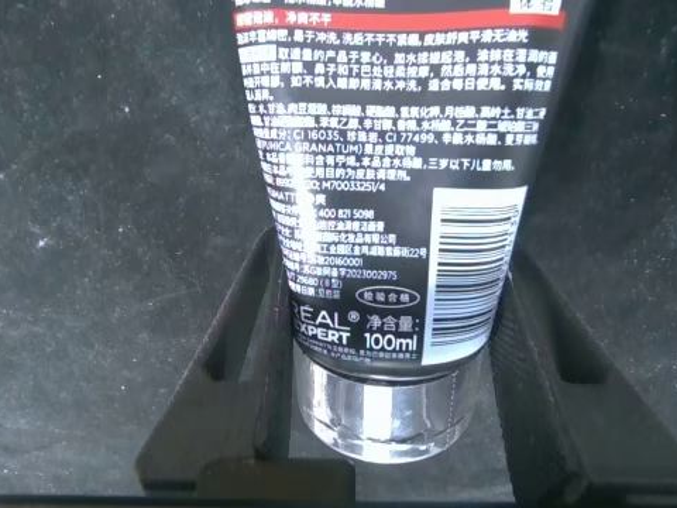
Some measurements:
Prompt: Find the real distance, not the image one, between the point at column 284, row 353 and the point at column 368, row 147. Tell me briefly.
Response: Straight line: 4.3cm.

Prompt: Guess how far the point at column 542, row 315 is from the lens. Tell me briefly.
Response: It's roughly 8.9cm from the lens.

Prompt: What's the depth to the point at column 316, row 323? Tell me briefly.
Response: Depth: 9.6cm.

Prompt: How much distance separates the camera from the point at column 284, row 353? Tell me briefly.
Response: Estimated at 9.1cm.

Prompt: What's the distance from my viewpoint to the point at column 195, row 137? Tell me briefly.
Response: The camera is 11.0cm from the point at column 195, row 137.

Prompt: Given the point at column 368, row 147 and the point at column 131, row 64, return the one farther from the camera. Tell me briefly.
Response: The point at column 131, row 64, it's more distant.

